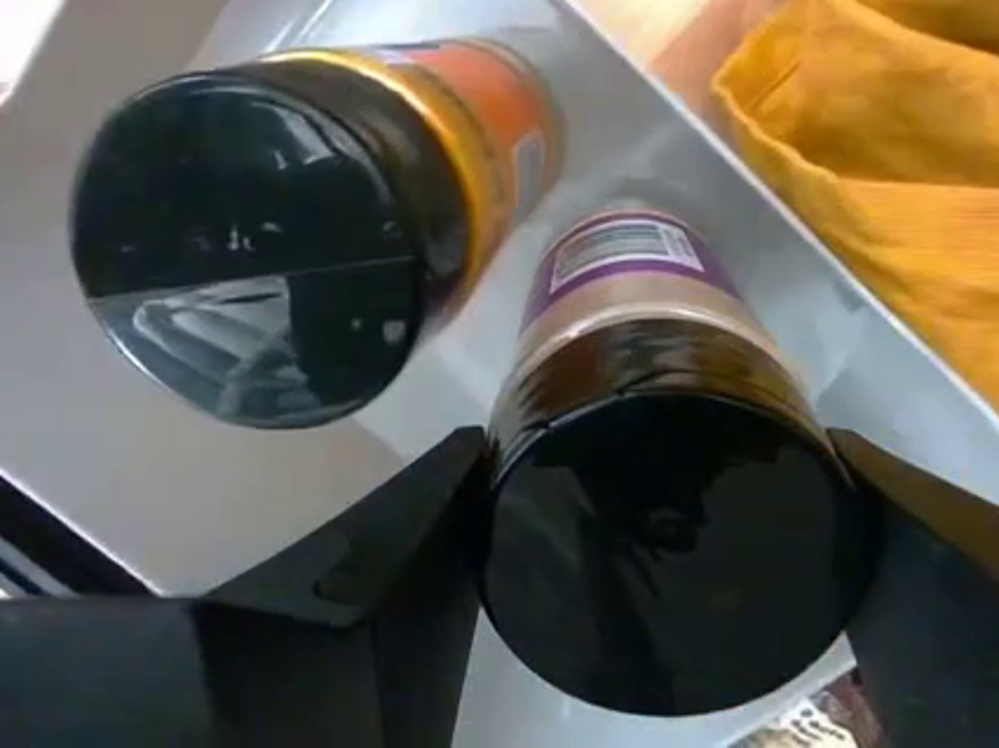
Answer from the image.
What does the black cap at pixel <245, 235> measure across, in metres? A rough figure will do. I'd estimate 0.04 m.
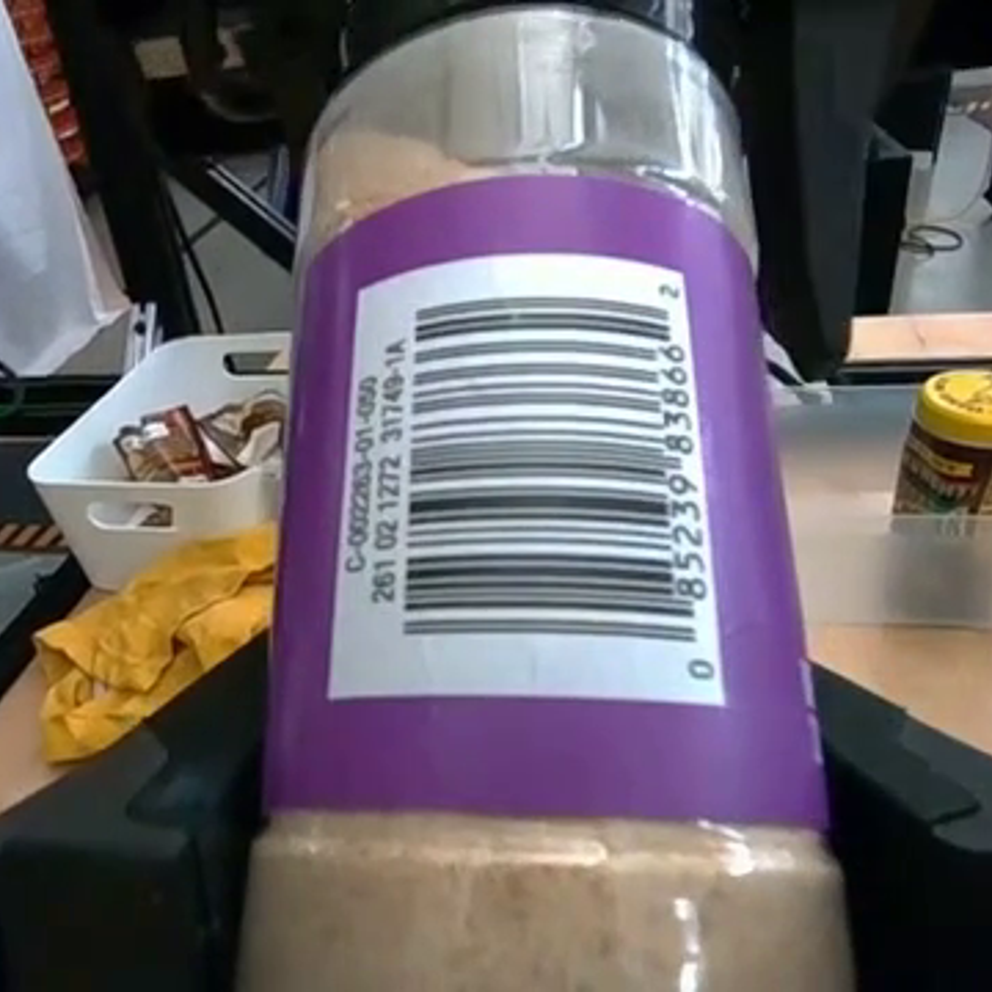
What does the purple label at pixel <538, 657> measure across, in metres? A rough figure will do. I'd estimate 0.04 m.
